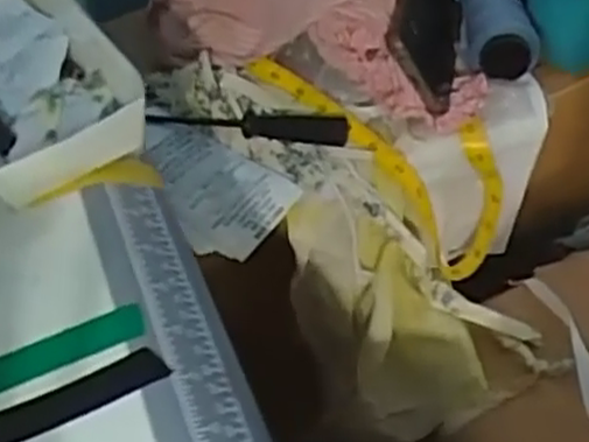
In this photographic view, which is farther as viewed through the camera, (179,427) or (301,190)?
(301,190)

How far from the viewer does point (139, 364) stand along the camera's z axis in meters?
0.336

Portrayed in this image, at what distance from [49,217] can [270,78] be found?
1.001 feet

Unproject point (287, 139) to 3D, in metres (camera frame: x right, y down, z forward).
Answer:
(-0.006, -0.062, 0.641)

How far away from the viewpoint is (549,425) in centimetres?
62.0

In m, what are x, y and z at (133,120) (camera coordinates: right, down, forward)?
(-0.076, -0.047, 0.391)

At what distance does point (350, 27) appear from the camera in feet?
2.036

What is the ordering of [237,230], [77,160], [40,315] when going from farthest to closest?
[237,230] → [77,160] → [40,315]

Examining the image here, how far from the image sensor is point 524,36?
2.124ft

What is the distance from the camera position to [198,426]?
32.1 centimetres

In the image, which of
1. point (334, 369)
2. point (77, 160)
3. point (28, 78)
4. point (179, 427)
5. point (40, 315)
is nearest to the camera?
point (179, 427)

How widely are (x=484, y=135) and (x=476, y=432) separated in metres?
0.221

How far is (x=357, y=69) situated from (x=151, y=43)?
0.620ft

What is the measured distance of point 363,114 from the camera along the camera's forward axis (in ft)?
2.157

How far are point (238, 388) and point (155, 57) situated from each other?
43.8 cm

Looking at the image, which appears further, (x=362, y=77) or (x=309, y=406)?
(x=309, y=406)

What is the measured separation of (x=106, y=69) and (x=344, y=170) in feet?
0.790

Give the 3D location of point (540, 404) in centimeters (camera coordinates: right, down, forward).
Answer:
(17.8, 13.3, 62.8)

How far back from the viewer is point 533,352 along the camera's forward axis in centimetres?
65.6

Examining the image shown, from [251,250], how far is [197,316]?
244 mm

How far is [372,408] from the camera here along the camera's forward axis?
67.6 centimetres

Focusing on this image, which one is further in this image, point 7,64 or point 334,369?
point 334,369

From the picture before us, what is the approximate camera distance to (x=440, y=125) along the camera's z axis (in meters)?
0.646
